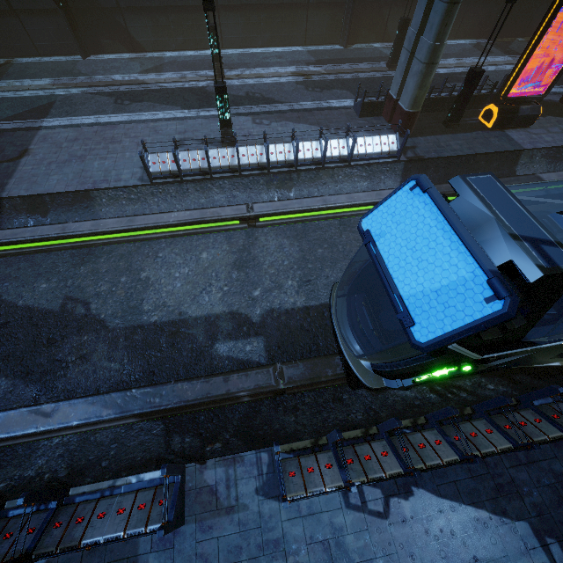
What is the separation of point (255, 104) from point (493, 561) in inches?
745

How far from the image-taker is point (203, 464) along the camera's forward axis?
6.11m

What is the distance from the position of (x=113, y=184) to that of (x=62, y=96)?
9271 millimetres

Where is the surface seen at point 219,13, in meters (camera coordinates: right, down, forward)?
(-4.08, -17.63, 18.53)

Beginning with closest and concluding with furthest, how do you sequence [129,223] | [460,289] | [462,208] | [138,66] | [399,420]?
1. [460,289]
2. [462,208]
3. [399,420]
4. [129,223]
5. [138,66]

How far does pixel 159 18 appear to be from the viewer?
59.7 feet

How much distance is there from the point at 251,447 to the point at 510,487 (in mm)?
5612

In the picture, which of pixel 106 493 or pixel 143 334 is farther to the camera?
pixel 143 334

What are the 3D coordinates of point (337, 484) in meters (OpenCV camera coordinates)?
(1.06, 3.85, 5.35)

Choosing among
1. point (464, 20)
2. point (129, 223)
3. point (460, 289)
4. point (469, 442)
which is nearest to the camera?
point (460, 289)

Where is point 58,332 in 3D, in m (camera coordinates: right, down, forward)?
(-7.07, 1.60, 8.92)

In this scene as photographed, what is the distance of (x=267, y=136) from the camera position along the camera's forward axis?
44.7 ft

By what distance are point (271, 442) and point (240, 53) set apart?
78.1ft

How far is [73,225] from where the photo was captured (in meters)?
10.5

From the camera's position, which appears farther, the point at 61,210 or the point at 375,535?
the point at 61,210

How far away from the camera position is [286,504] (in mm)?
4727

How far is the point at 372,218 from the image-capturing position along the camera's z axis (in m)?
4.98

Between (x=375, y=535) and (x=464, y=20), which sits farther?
(x=464, y=20)

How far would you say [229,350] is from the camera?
342 inches

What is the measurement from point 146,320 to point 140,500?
5.08 meters

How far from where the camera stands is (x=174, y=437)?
23.3 ft

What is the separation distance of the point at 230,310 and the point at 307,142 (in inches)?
314

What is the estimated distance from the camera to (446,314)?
368 cm
